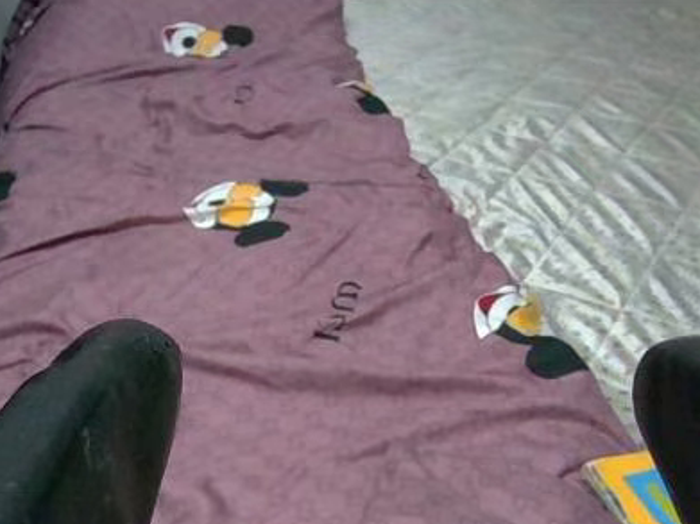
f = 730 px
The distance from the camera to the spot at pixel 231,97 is 0.927 m.
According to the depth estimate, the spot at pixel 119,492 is 0.079 m from the camera.
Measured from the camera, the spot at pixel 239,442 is 0.487 m away.
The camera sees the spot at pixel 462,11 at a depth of 1.287 m.
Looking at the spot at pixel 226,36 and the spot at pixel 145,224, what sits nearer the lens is the spot at pixel 145,224.
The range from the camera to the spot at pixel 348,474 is 0.457 m.
